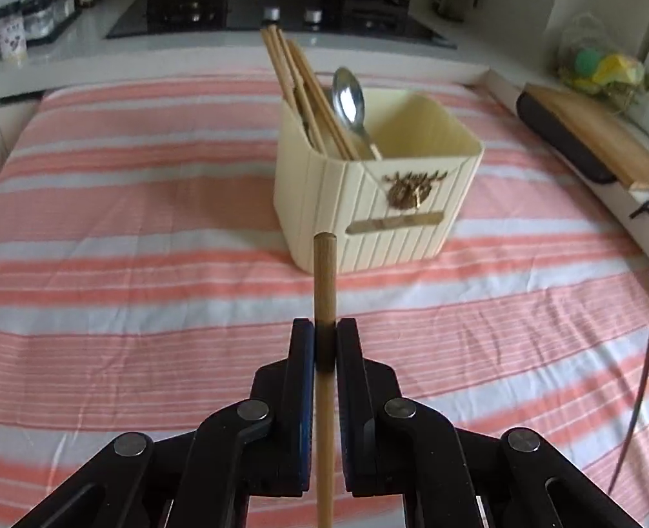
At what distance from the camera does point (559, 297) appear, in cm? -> 38.7 centimeters.
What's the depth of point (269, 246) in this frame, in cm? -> 37.7 centimeters.
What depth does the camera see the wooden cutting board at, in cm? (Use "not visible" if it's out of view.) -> 54.4 centimeters.
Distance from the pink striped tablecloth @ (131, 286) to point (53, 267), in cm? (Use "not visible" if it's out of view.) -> 8.7 centimeters.
